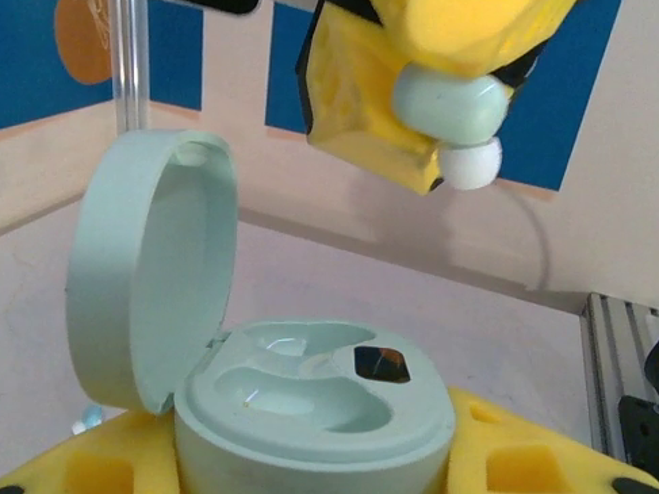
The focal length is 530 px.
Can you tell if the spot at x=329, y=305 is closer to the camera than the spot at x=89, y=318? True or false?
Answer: False
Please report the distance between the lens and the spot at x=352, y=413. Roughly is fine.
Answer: 3 in
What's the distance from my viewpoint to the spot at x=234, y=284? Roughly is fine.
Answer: 25 in
